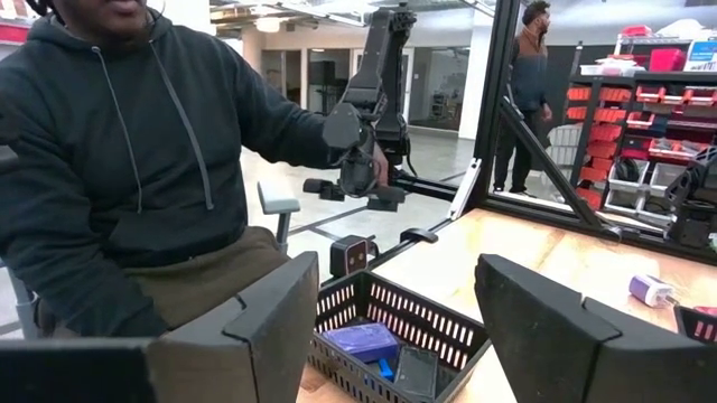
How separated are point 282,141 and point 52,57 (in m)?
0.294

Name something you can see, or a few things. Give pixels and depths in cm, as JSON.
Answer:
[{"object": "dark hoodie", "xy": [134, 146], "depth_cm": 43.8}]

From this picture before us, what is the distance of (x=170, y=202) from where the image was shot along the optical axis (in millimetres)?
474

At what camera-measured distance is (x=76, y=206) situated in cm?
39.8

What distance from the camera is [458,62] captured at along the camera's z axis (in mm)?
4323

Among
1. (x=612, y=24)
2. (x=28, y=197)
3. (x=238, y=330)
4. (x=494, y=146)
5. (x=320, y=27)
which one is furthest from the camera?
(x=320, y=27)

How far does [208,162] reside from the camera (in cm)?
49.2

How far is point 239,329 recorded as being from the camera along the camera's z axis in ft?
0.201

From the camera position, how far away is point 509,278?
0.085 meters

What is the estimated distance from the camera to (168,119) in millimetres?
456

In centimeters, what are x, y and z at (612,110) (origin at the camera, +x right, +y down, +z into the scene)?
(160.5, -59.3, 228.9)

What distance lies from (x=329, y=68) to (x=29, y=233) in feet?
13.929

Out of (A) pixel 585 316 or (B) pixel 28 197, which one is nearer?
(A) pixel 585 316

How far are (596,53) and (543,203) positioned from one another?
3.688 m

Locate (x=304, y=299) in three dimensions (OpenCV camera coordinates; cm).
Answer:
(-1.3, 2.3, 8.7)

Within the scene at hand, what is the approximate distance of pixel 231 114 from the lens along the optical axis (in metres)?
0.524

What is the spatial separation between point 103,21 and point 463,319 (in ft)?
1.602

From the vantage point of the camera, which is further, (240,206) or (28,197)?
(240,206)
